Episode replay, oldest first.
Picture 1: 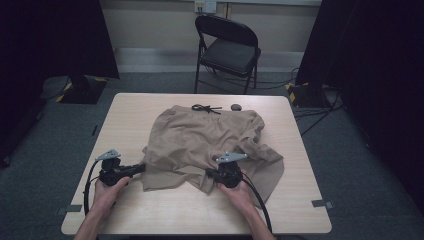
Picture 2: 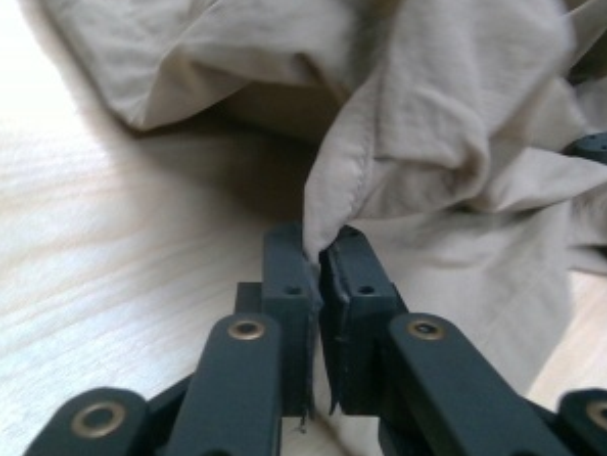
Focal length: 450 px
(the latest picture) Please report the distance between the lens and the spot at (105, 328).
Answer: roughly 110 mm
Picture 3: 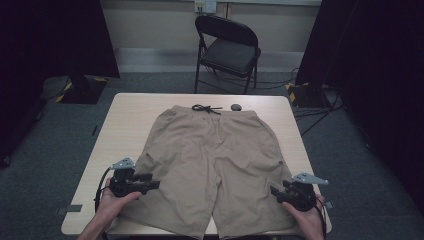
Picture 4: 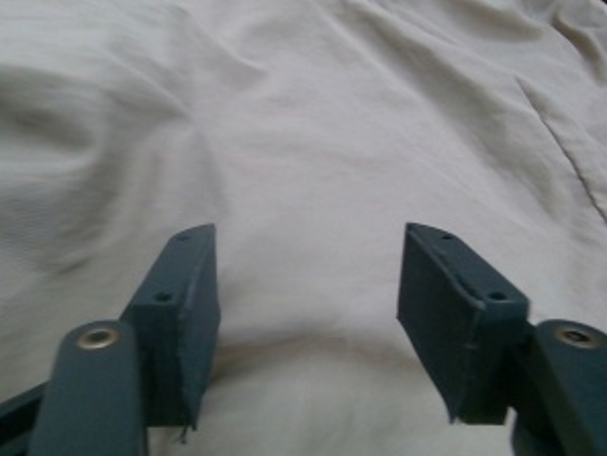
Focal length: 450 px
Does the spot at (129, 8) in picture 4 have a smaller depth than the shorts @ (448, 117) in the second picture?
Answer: nope
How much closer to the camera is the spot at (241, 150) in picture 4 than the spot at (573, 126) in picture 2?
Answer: 62 mm
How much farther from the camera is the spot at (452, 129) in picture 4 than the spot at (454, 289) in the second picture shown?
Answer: 70 mm
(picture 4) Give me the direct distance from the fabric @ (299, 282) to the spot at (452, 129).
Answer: roughly 137 mm
